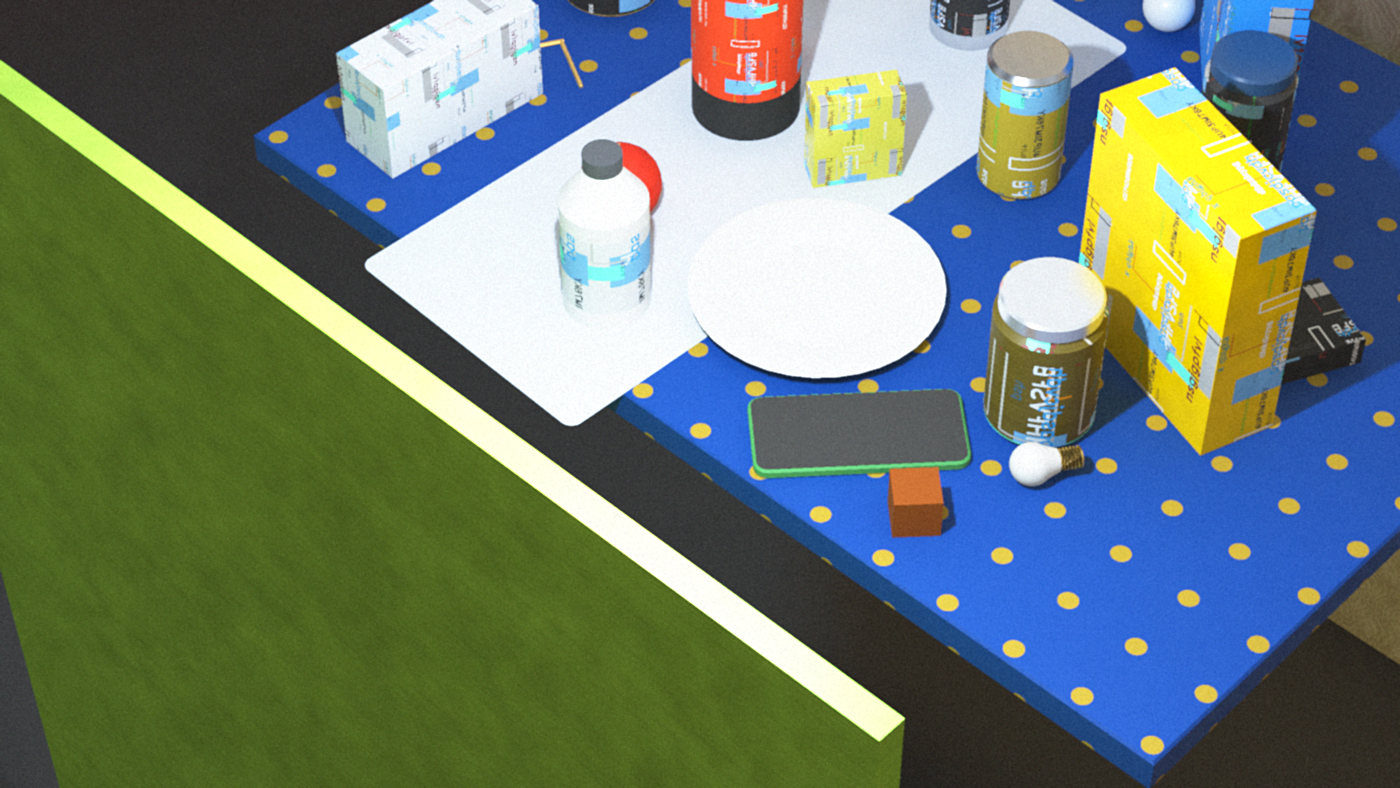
Find the depth of the jar at x=1045, y=352. Tell me briefly. Answer: 2.00 metres or so.
Length of the straight line joining the can at x=1024, y=114 and the jar at x=1045, y=352? Tell me briefly. Answer: ~0.27 metres
In this picture, how far from the camera is the box at x=438, y=78? Tell me briefly. Answer: About 2.25 metres from the camera.
What's the 3D distance the box at x=438, y=78 to pixel x=790, y=19? Tell me briefly. Answer: Best guess: 0.28 metres.
Give me the depth of the can at x=1024, y=114. Tell me briefly. Answer: I'd estimate 2.19 metres.
what depth is pixel x=919, y=455 at
Tell me briefly. Answer: I'd say 2.06 metres.
